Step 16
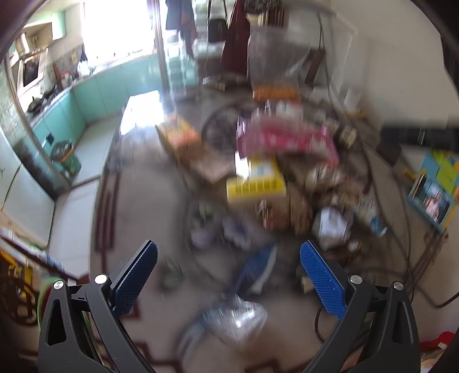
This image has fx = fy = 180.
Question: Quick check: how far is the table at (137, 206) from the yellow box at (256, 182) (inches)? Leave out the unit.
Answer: 8

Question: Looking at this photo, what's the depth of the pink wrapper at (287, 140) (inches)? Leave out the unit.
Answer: 10

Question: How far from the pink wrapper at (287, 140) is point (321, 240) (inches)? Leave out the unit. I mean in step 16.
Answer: 6

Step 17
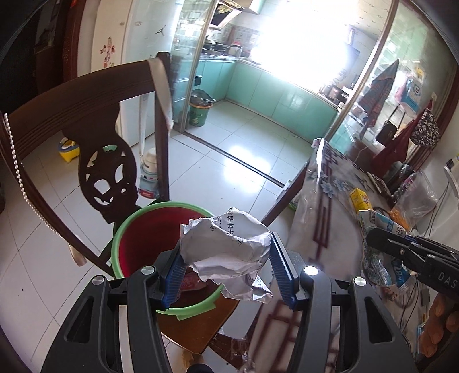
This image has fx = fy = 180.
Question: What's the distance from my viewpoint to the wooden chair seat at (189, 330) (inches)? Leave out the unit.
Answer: 16

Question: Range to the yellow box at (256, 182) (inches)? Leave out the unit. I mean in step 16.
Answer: 9

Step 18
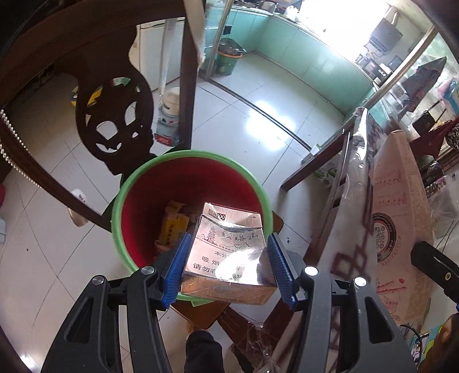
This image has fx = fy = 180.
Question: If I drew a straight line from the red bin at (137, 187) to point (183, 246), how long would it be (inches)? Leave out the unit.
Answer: 8

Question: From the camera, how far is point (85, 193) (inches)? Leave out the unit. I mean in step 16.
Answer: 47

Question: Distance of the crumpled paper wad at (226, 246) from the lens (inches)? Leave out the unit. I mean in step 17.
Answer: 4

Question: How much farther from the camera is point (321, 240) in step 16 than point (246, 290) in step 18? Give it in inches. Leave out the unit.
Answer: 4

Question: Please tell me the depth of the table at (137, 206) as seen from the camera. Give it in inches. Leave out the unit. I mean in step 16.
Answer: 11

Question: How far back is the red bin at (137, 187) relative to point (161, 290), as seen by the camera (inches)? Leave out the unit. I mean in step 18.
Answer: 8

